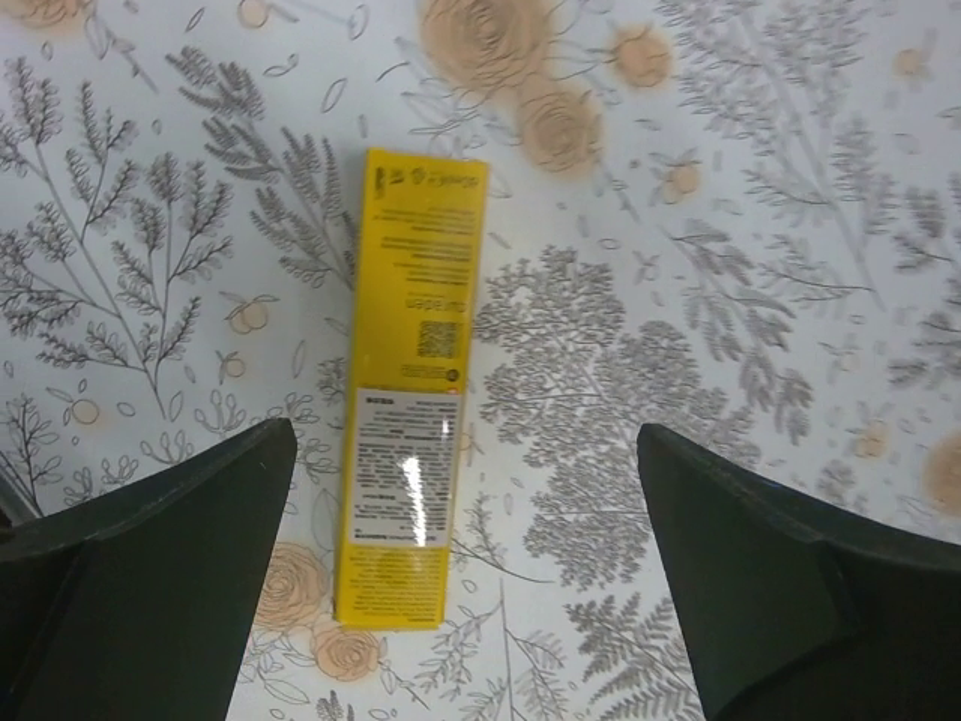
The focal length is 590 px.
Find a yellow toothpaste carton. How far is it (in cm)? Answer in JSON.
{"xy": [422, 232], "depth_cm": 17.7}
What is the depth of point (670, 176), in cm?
21.9
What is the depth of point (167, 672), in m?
0.090
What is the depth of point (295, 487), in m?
0.224
